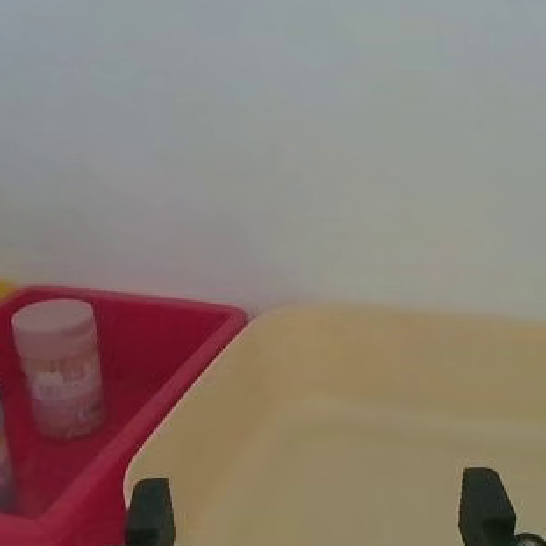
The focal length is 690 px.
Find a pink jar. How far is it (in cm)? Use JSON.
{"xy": [53, 330], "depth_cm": 40.7}
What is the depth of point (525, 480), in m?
0.405
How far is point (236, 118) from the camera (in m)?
0.428
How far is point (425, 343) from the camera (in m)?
0.440
